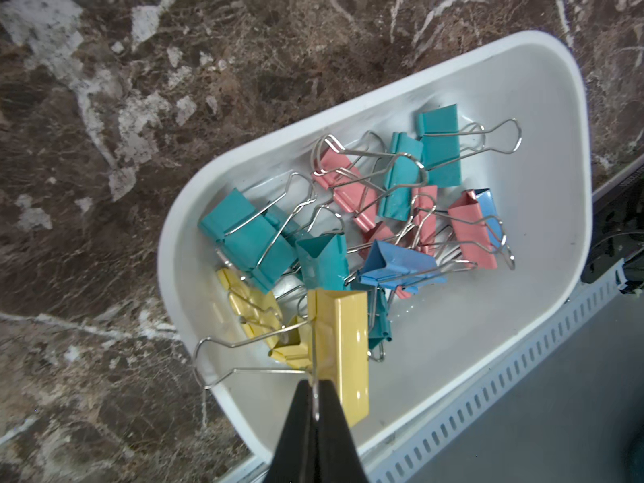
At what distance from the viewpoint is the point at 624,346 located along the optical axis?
0.343 metres

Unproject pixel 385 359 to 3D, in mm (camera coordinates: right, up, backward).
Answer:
(45, -79, -196)

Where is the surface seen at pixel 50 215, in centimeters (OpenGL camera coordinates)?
(-14.3, 1.3, -13.9)

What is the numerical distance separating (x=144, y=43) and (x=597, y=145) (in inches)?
15.13

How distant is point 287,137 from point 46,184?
0.434 feet

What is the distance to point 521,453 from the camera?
1.005ft

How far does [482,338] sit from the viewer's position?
18.8 cm

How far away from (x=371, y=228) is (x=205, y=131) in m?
0.117

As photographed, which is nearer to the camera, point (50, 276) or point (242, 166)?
point (242, 166)

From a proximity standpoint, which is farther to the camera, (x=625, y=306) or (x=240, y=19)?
(x=625, y=306)

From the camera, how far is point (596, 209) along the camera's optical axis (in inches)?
10.96

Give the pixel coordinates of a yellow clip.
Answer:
[341, 343]

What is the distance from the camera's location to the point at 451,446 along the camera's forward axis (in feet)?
0.885

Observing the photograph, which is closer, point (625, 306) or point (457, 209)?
point (457, 209)

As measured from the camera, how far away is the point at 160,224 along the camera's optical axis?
6.16 inches

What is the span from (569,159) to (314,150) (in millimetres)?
162

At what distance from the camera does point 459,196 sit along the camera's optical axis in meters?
0.220

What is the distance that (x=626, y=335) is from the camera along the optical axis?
340 millimetres
